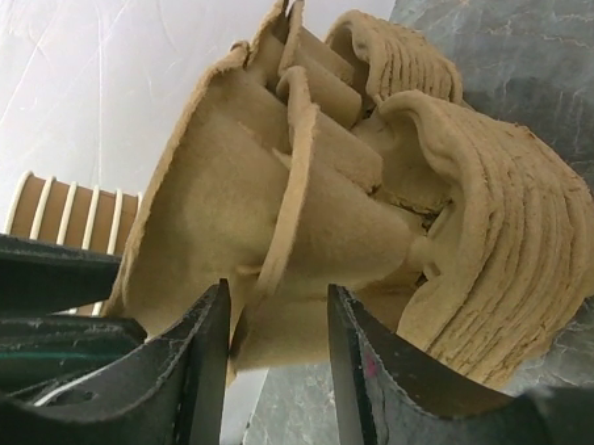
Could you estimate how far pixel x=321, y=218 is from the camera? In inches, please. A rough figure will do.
5 inches from the camera.
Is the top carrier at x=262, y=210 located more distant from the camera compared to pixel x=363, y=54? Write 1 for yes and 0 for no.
0
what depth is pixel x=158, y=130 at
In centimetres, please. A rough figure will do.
Estimated at 49 centimetres.
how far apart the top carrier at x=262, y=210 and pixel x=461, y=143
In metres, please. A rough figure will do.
Looks like 0.08 metres.
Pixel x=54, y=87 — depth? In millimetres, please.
Approximately 450 millimetres.
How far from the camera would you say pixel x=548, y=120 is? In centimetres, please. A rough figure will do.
I'd estimate 25 centimetres.
